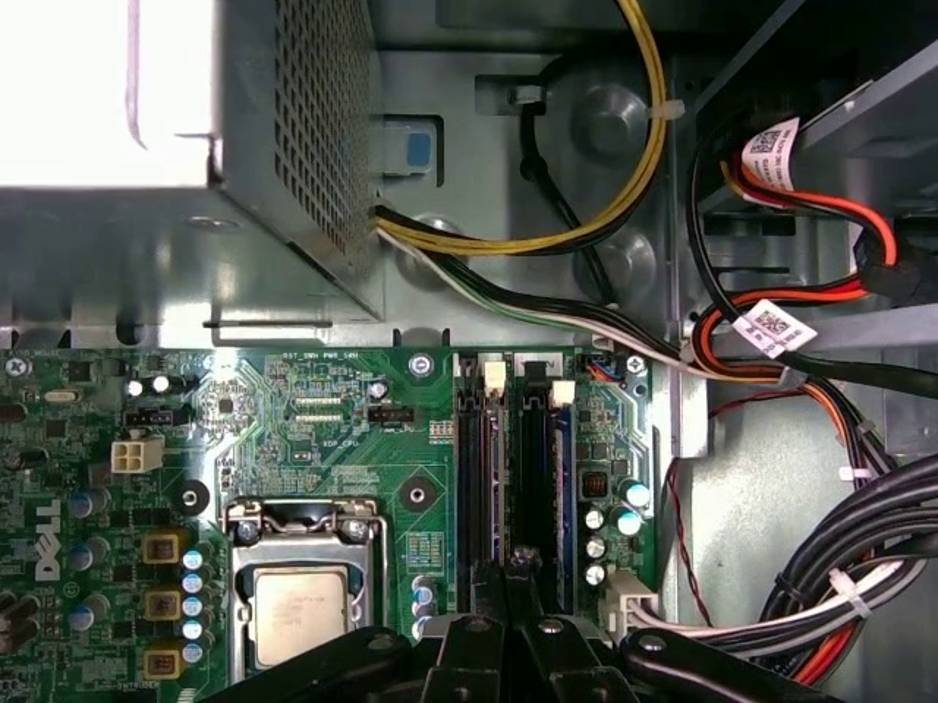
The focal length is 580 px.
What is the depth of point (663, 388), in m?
0.207
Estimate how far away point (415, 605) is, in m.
0.193
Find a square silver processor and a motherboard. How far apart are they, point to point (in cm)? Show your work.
Square silver processor: pixel (301, 601), depth: about 18.6 cm
Motherboard: pixel (216, 511), depth: about 19.2 cm
Difference in the image plane: about 4.1 cm
Depth difference = 19.2 - 18.6 = 0.6 cm
Distance = sqrt(difference in the image plane^2 + depth difference^2) = sqrt(4.1^2 + 0.6^2) = 4.1 cm
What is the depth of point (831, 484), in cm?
21.9
